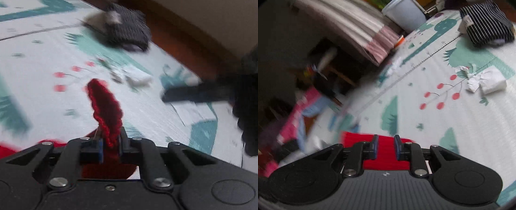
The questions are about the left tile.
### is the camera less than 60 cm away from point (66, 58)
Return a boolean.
true

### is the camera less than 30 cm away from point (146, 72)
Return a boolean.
false

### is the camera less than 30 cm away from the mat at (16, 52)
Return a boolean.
false

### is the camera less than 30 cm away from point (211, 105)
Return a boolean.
false

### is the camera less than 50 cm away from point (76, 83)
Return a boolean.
true

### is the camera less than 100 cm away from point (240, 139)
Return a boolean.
true

